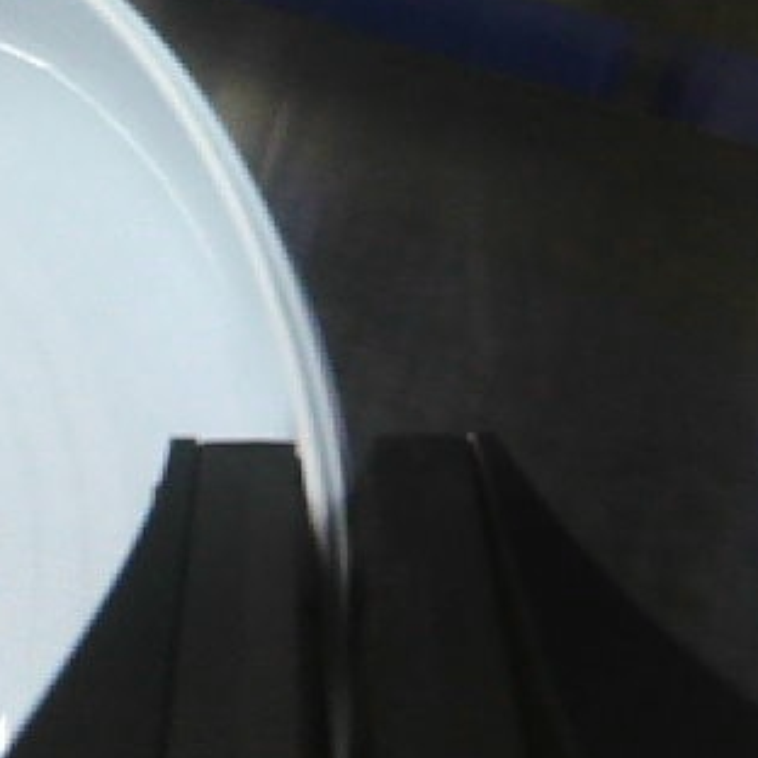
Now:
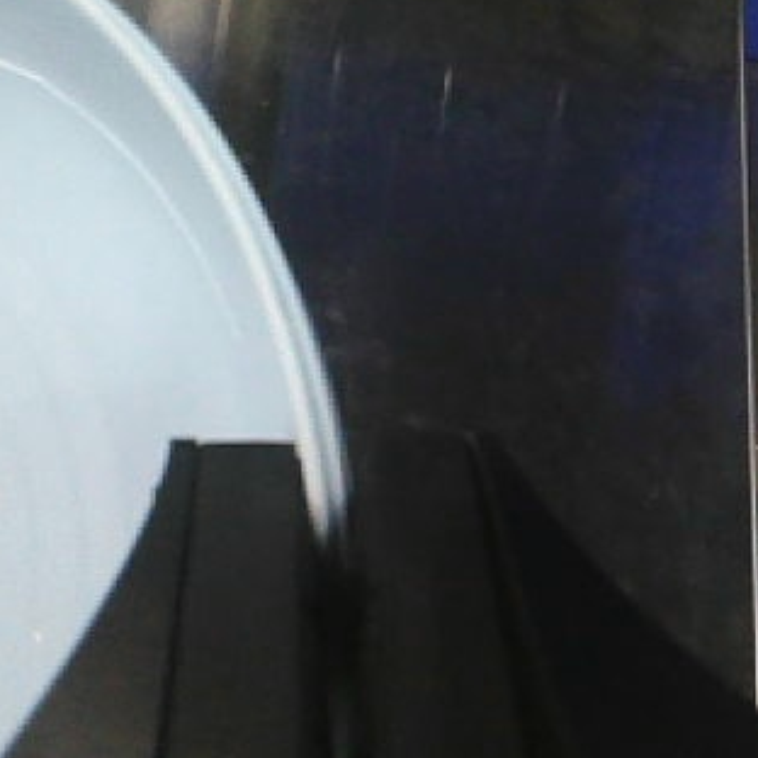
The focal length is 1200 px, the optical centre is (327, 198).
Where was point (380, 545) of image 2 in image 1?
on the gripper
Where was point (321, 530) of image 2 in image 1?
on the gripper
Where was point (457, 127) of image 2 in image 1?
[734, 594]
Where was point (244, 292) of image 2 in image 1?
moved
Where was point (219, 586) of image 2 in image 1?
on the gripper
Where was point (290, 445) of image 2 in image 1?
on the gripper
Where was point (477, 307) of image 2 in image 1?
out of view
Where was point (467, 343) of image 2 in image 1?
out of view
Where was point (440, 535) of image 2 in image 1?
on the gripper
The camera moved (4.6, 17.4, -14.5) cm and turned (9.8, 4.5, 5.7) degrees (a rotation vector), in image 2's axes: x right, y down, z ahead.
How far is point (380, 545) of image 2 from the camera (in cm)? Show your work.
In image 1: it moves with the camera, so can't triangulate
Depth ≈ 9.5 cm
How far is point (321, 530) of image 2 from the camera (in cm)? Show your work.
In image 1: it moves with the camera, so can't triangulate
Depth ≈ 10.0 cm
